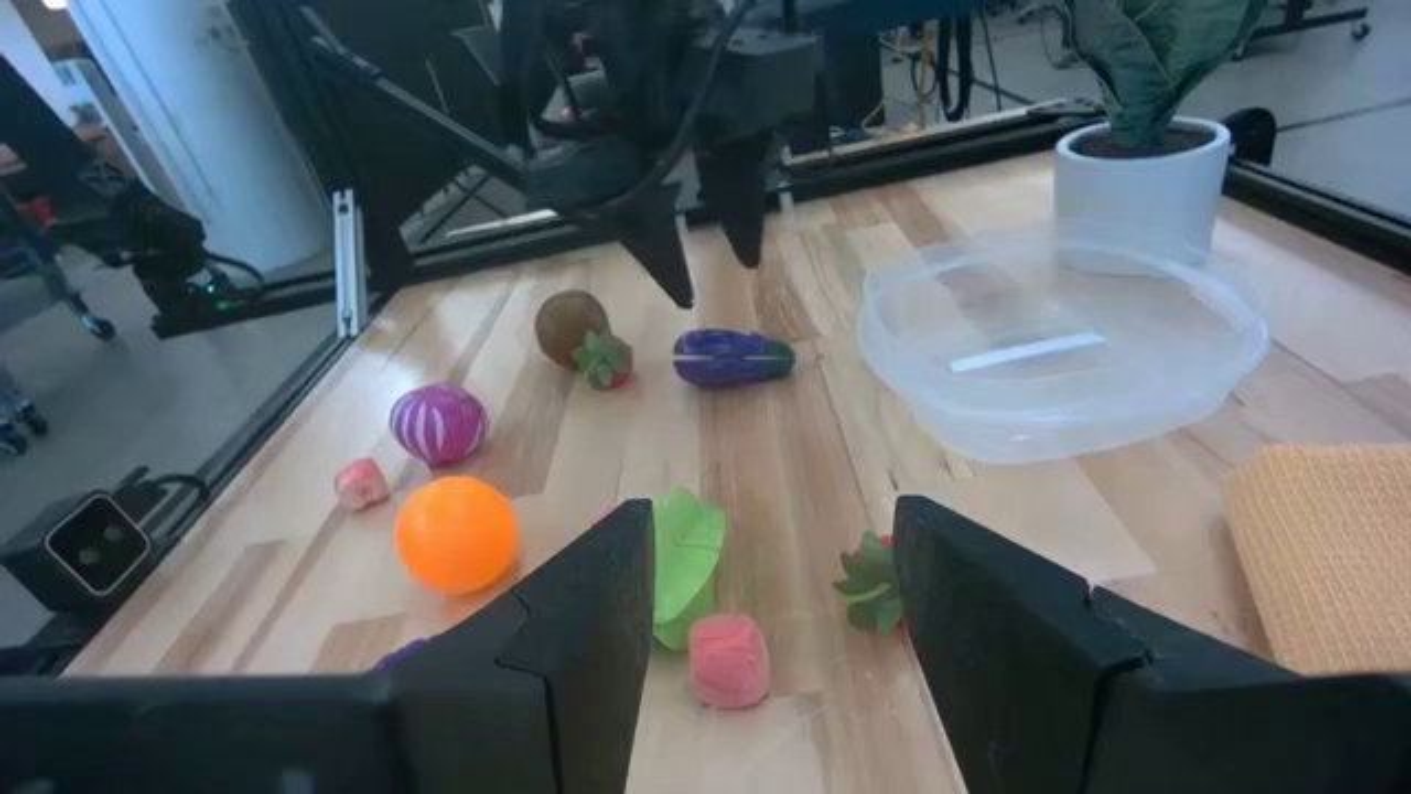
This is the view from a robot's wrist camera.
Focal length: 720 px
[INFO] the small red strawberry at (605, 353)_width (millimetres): 36
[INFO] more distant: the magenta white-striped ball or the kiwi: kiwi
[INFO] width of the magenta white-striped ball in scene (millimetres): 49
